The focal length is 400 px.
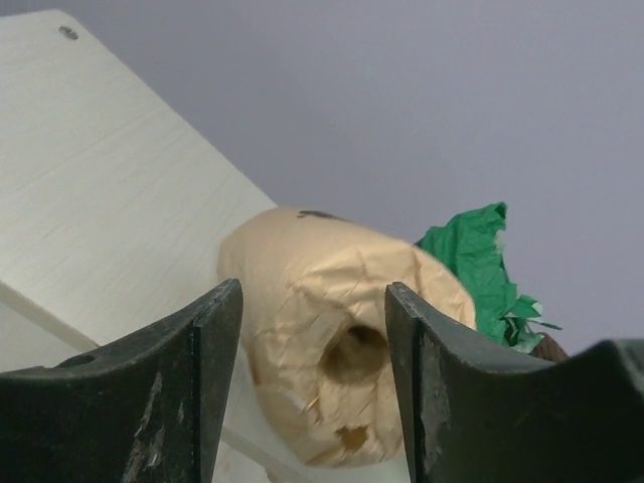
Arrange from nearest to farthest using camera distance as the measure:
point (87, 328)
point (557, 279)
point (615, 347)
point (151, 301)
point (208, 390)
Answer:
1. point (615, 347)
2. point (208, 390)
3. point (87, 328)
4. point (151, 301)
5. point (557, 279)

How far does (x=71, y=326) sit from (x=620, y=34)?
471 mm

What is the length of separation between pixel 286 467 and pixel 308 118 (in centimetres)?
34.3

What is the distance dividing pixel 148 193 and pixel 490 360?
25.5cm

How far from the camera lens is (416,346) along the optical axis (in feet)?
0.338

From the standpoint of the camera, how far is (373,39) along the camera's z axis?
0.388m

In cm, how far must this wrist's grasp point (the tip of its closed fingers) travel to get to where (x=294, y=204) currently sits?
38.0

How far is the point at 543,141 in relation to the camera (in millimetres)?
415

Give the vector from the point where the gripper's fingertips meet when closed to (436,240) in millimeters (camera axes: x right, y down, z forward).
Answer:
(75, -15, 119)

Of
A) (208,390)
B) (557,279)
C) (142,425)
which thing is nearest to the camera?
(142,425)

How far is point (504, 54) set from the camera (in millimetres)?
376

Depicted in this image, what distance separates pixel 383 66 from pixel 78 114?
0.279 m

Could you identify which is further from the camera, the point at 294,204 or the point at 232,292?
the point at 294,204

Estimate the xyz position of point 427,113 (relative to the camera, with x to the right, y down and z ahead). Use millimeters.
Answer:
(105, -135, 424)

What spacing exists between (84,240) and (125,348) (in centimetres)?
17.1

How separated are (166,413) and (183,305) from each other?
7.16 inches

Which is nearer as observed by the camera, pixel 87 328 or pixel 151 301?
pixel 87 328

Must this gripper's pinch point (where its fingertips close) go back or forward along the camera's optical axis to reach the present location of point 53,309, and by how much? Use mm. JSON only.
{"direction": "forward", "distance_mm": 42}

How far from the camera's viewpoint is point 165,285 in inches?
9.55

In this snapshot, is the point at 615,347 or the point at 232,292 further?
the point at 232,292

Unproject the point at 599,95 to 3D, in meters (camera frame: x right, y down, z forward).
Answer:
(0.260, -0.138, 0.377)

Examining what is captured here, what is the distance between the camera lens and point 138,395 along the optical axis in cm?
6.2

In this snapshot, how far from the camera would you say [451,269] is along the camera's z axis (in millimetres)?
250

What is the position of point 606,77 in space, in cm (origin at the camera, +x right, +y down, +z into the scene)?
(26.0, -15.1, 36.8)

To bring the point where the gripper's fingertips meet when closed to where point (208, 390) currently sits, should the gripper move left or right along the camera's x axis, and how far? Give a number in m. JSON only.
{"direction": "left", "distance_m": 0.028}

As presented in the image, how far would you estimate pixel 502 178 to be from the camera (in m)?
0.451

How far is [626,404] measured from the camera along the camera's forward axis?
0.038m
